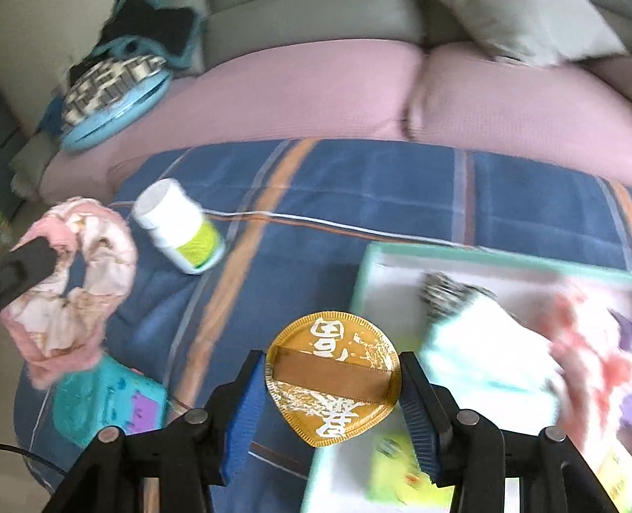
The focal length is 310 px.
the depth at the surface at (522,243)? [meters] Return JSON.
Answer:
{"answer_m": 0.234}
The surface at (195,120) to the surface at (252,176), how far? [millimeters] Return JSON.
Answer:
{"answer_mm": 325}
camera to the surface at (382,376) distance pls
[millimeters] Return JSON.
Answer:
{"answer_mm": 100}
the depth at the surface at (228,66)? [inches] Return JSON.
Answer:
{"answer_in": 31.4}
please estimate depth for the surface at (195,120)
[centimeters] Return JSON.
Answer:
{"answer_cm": 57.9}
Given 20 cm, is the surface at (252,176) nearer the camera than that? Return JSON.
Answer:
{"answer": false}
